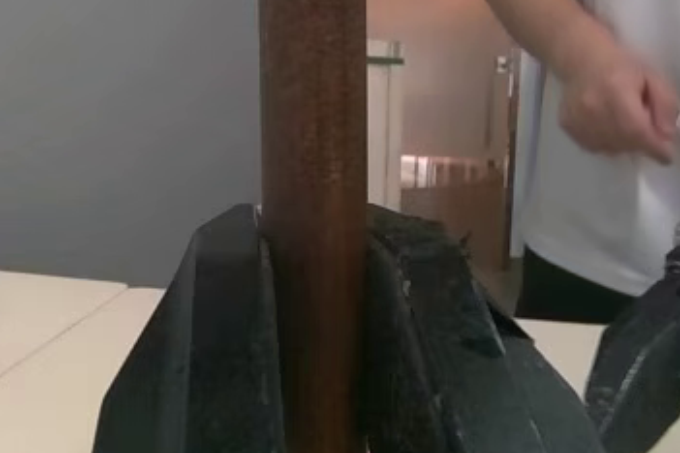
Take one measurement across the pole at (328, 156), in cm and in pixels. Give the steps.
True size ≈ 1.1 cm
Opposite edges: (262, 156), (365, 156)
Size in the image = 365 - 262 = 103 px
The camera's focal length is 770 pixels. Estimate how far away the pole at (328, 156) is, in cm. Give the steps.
Depth = focal length × true size / size in the image = 770 × 1.1 / 103 = 8.2 cm
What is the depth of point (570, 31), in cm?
68.3
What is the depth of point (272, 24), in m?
0.082
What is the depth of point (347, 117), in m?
0.082
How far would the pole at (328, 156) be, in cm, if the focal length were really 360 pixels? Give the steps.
Depth = focal length × true size / size in the image = 360 × 1.1 / 103 = 3.8 cm
